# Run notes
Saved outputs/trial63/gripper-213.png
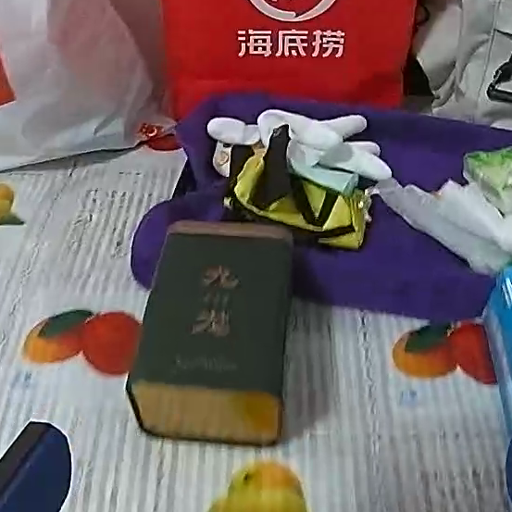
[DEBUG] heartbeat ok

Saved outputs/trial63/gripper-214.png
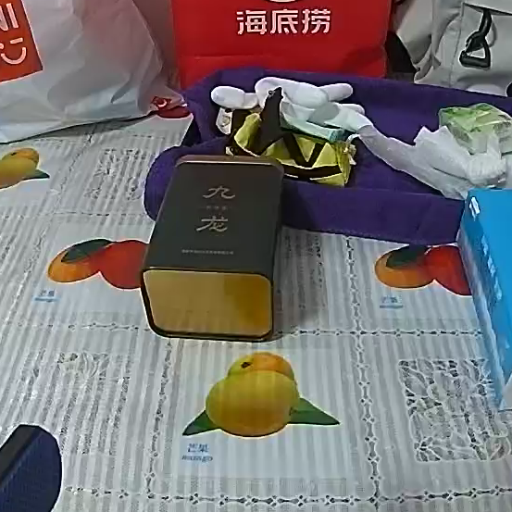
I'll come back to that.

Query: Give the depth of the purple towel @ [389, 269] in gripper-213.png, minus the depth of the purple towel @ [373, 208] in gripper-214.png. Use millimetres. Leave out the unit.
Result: -57
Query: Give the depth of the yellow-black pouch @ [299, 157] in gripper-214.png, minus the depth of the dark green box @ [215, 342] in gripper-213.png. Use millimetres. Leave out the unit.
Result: 190
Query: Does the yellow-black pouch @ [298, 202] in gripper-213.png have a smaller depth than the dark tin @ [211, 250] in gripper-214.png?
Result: nope
